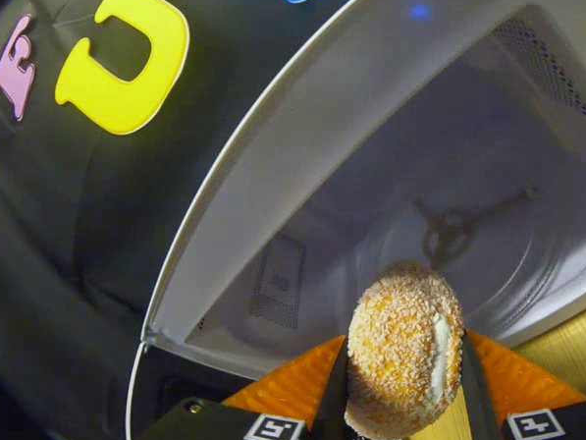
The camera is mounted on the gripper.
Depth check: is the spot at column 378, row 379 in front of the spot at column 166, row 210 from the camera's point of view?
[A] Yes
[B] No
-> A
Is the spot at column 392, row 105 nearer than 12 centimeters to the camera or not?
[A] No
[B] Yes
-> B
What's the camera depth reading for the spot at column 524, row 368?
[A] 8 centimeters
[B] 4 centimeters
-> A
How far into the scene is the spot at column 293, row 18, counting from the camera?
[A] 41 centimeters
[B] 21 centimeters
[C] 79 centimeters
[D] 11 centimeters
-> A
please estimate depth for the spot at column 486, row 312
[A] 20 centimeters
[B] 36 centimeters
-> A
